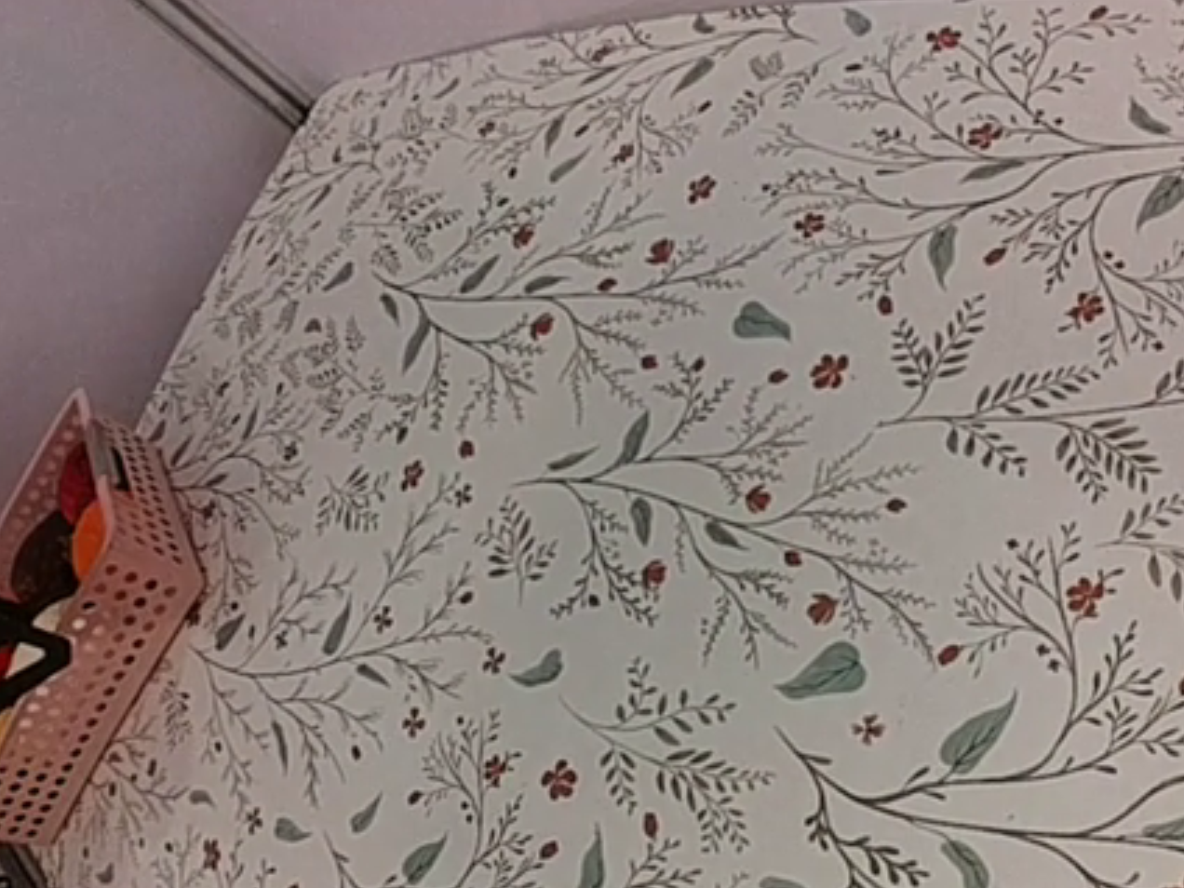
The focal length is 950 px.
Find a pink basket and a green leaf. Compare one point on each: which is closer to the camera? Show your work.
Pink basket: at (129, 610), depth ≈ 51.9 cm
Green leaf: at (973, 741), depth ≈ 30.3 cm
Compare the depths: 30.3 < 51.9
Closer: green leaf
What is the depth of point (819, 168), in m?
0.44
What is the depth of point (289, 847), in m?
0.43
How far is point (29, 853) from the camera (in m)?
0.57
